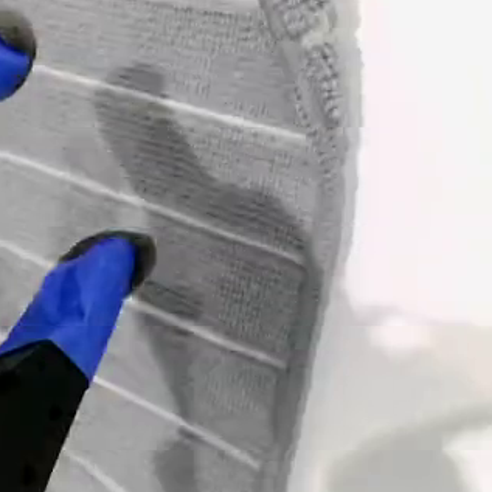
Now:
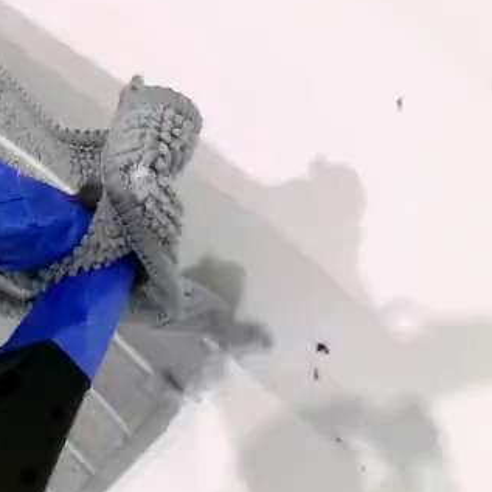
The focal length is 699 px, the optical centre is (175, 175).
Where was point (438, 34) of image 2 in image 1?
out of view
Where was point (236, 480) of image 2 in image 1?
out of view
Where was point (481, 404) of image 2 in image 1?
out of view
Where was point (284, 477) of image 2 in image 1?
out of view
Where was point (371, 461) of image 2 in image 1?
out of view
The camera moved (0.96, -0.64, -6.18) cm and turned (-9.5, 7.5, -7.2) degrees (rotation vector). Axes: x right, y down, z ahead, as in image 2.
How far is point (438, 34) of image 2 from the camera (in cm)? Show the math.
Same point in image 1: out of view, so can't triangulate
Depth by eye: about 17.4 cm
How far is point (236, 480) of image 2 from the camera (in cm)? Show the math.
Same point in image 1: out of view, so can't triangulate
Depth by eye: about 23.5 cm
